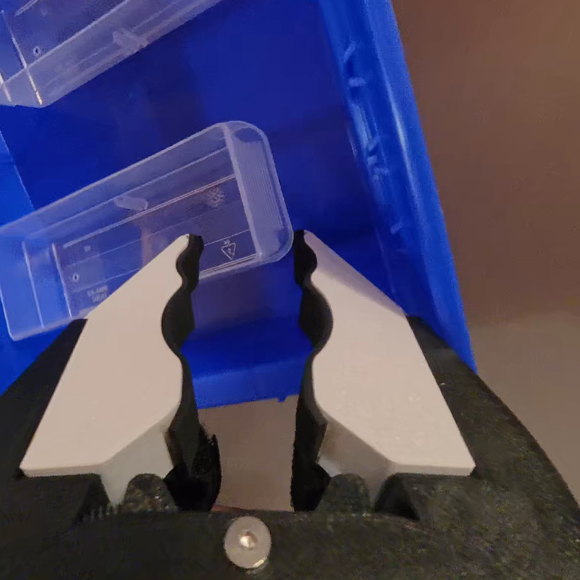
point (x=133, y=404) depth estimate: 71 millimetres
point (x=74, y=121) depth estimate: 192 millimetres
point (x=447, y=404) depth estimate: 77 millimetres
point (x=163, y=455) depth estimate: 69 millimetres
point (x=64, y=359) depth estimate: 78 millimetres
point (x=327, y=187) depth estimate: 180 millimetres
